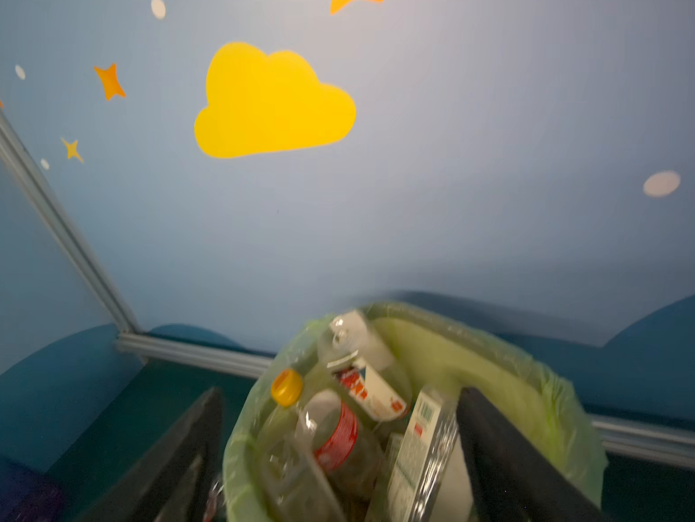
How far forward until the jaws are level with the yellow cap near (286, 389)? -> ~13.7 cm
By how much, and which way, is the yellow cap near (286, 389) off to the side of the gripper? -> left: 4.5 cm
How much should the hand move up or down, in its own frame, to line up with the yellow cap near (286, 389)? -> down: 17.3 cm
